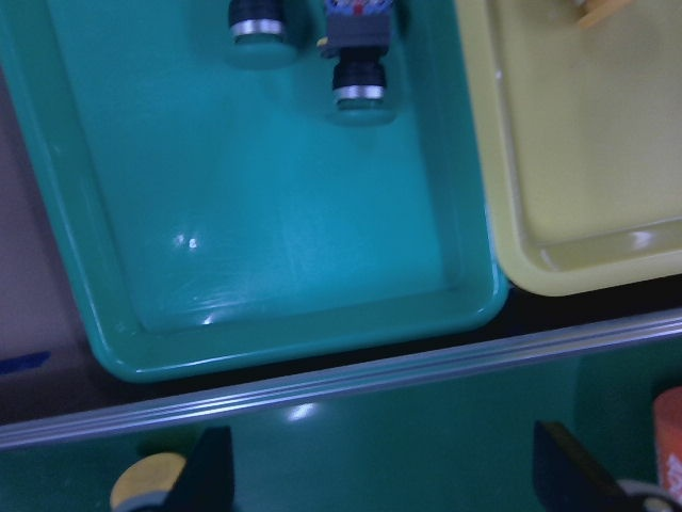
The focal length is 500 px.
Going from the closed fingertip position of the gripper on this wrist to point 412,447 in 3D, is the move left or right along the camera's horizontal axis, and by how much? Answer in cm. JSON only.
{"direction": "right", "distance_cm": 2.4}

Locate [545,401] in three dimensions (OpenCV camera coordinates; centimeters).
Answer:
(10.2, 7.3, 25.0)

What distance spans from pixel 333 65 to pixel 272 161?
0.210 feet

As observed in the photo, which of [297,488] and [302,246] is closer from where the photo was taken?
[297,488]

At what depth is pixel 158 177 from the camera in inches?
11.61

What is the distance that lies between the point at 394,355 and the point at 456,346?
0.137ft

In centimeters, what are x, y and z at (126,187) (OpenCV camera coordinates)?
(-13.0, -4.1, 29.7)

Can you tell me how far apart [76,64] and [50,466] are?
22.3 centimetres

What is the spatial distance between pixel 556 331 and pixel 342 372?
117mm

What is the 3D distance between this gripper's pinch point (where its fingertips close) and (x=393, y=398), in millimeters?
93

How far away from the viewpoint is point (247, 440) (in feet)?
0.850

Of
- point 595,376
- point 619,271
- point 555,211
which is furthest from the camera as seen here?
point 555,211

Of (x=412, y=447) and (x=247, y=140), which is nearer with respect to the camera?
(x=412, y=447)

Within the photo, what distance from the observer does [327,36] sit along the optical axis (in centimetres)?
24.8

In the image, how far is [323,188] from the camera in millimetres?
294

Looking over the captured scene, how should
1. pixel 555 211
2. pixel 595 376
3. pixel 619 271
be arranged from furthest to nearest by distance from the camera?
pixel 555 211
pixel 619 271
pixel 595 376

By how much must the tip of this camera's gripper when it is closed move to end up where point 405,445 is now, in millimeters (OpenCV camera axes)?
(20, 40, 97)

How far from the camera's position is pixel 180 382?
12.33 inches

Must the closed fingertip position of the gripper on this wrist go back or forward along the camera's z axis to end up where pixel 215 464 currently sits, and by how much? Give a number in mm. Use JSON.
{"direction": "back", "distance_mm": 33}

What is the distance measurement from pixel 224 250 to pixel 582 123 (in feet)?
0.729

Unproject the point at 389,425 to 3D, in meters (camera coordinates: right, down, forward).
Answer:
(0.024, 0.087, 0.255)

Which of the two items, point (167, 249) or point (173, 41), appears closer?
point (173, 41)

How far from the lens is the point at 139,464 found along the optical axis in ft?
0.851

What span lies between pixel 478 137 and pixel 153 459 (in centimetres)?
23.9

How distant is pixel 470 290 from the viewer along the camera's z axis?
29.4cm

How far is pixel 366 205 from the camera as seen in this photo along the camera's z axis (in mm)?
296

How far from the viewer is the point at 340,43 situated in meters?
0.248
